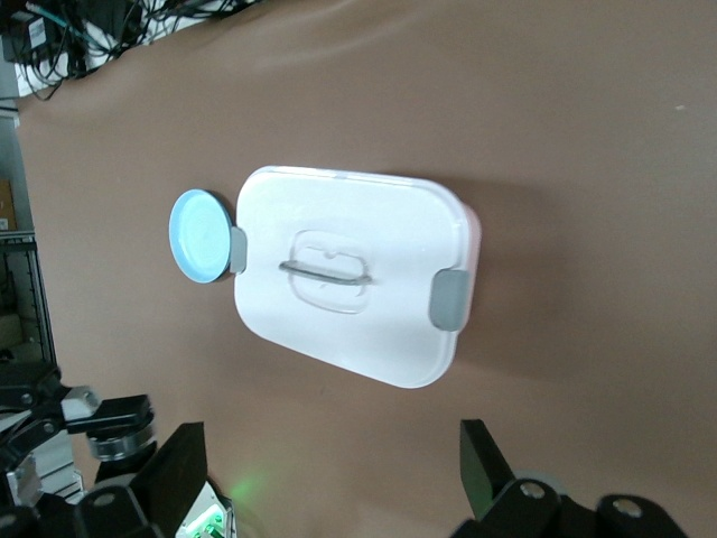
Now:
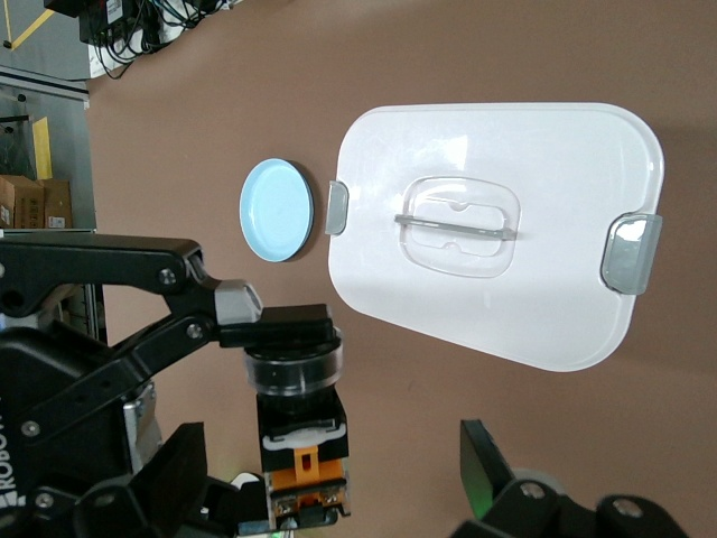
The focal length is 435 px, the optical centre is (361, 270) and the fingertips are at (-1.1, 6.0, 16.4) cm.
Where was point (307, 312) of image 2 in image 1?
[129, 403]
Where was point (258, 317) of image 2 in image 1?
[93, 412]
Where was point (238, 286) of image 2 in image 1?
[79, 394]
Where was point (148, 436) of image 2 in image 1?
[28, 488]
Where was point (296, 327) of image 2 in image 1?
[117, 417]
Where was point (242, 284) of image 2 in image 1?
[83, 390]
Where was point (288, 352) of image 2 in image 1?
[114, 433]
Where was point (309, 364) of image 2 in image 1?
[130, 439]
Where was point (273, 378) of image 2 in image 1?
[106, 451]
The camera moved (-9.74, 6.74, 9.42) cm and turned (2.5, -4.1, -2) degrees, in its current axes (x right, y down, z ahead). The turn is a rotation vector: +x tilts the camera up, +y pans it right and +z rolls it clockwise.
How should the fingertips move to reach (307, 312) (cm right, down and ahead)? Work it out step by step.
In image 1: (129, 403)
Lens distortion: small
With the camera's turn undone = (129, 403) rotated by (-2.5, 4.1, 2) degrees = (160, 411)
Shift in x = 160 - 307 = -147 px
Pixels from centre = 160 - 361 = -201 px
Depth = (focal length * move right - pixels from centre * move ahead) / shift = (435 * (-9.74) - (-201) * 9.42) / (-147) = (-4236.9 - (-1893.42)) / (-147) = -2343.48 / (-147) = 15.9 cm
Right of the camera = (x - centre x) * depth / focal length = (307 - 361) * 15.9 / 435 = -2.0 cm
Down from the camera = (y - centre y) * depth / focal length = (312 - 270) * 15.9 / 435 = 1.5 cm
From the fingertips = (right, down, depth) - fingertips = (-2.0, 1.5, 15.9) - (-1.1, 6.0, 16.4) = (-0.9, -4.5, -0.5) cm
Would closing now pinch that exact spot? no
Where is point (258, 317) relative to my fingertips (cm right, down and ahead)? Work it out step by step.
In image 1: (93, 412)
Lens distortion: small
With the camera's turn undone = (93, 412) rotated by (-2.5, 4.1, 2) degrees = (126, 418)
Shift in x = 126 - 258 = -132 px
Pixels from centre = 126 - 361 = -235 px
Depth = (focal length * move right - pixels from centre * move ahead) / shift = (435 * (-9.74) - (-235) * 9.42) / (-132) = (-4236.9 - (-2213.7)) / (-132) = -2023.2 / (-132) = 15.3 cm
Right of the camera = (x - centre x) * depth / focal length = (258 - 361) * 15.3 / 435 = -3.6 cm
Down from the camera = (y - centre y) * depth / focal length = (317 - 270) * 15.3 / 435 = 1.7 cm
From the fingertips = (right, down, depth) - fingertips = (-3.6, 1.7, 15.3) - (-1.1, 6.0, 16.4) = (-2.5, -4.3, -1.1) cm
Would closing now pinch that exact spot? no
